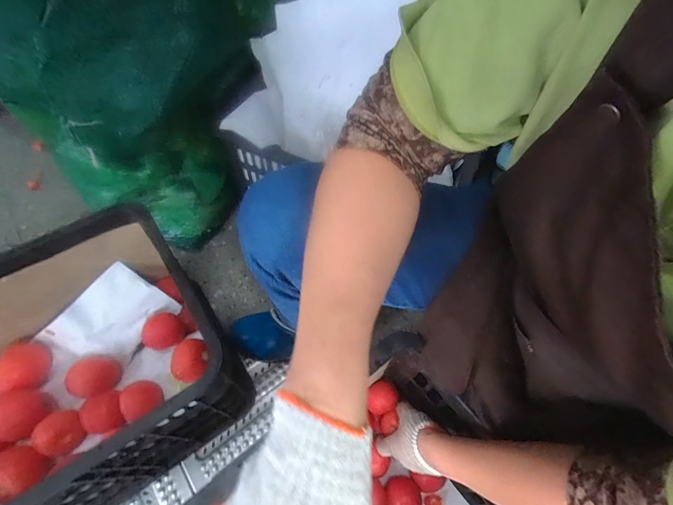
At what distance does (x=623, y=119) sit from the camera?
0.165 meters

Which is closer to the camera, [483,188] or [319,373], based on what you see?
[319,373]

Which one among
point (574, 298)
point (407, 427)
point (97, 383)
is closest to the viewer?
point (574, 298)

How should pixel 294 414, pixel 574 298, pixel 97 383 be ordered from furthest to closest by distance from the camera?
pixel 97 383
pixel 574 298
pixel 294 414

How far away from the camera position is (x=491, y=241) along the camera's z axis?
0.354m

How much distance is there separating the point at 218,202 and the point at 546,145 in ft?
2.820

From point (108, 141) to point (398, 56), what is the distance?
2.756 ft

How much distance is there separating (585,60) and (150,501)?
33.21 inches

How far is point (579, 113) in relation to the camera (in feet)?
0.596

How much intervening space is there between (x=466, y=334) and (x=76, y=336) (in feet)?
2.235

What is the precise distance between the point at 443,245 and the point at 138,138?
840 millimetres

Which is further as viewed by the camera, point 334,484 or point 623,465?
point 623,465

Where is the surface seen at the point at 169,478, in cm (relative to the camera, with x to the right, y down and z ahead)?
(-31.2, 42.2, 62.5)

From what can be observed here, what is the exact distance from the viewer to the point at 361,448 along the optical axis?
0.178 metres

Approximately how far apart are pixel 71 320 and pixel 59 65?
485 mm

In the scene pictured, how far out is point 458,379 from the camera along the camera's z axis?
381 mm

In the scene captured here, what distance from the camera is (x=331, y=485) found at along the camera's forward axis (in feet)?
0.538

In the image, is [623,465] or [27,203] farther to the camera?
[27,203]

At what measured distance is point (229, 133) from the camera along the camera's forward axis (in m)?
0.755

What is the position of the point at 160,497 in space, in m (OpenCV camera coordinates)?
(-0.321, 0.446, 0.610)

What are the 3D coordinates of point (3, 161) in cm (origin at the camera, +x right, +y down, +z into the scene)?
(-130.1, -35.6, 130.5)

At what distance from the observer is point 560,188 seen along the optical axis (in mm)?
218

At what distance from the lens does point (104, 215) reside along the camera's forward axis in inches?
22.70
